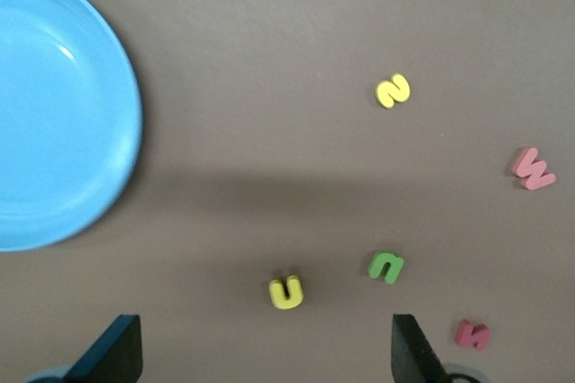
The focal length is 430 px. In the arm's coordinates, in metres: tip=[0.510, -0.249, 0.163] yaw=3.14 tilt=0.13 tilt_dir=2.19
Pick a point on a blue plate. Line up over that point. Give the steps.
Blue plate: at (41, 111)
Going straight down, the gripper lands at: (264, 202)
Error right in the picture ~ -0.157 m
Error up in the picture ~ 0.075 m
Picture right, in the arm's axes = (cos(yaw), sin(yaw)) = (cos(3.14), sin(3.14)) = (-1.000, 0.002)
Picture up, in the arm's axes = (-sin(yaw), cos(yaw)) = (-0.002, -1.000)
Move = error right * picture right + error up * picture up = -0.157 * (-1.000, 0.002) + 0.075 * (-0.002, -1.000) = (0.157, -0.075) m
Target = tip + move = (0.510, -0.249) + (0.157, -0.075) = (0.667, -0.324) m
Length of the move = sqrt(0.157**2 + (-0.075)**2) = 0.174 m
Already lined up (within 0.02 m)? 0.174 >= 0.02, so no
